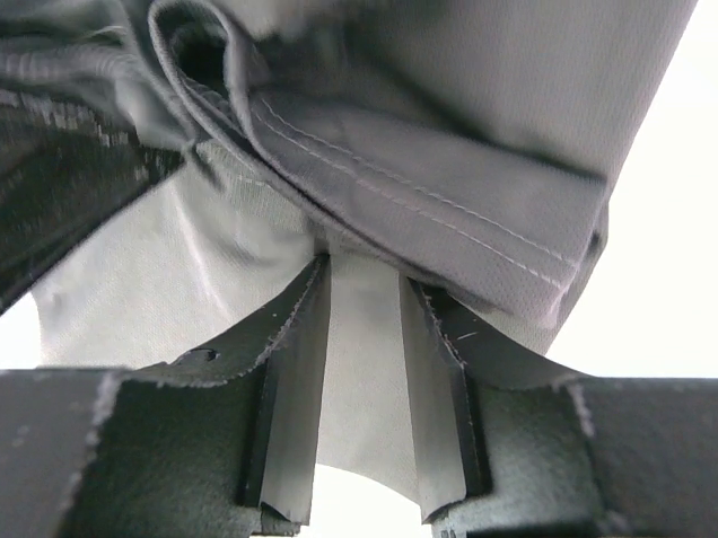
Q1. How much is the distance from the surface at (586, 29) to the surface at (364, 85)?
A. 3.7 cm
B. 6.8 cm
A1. B

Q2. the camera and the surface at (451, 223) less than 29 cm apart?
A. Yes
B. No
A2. A

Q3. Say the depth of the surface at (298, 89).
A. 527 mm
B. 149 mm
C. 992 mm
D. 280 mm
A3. B

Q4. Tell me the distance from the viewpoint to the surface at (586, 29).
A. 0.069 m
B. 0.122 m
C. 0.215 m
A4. B

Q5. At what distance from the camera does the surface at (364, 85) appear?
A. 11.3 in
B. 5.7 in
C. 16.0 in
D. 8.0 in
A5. B

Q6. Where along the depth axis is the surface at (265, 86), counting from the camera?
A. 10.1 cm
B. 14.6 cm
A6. B

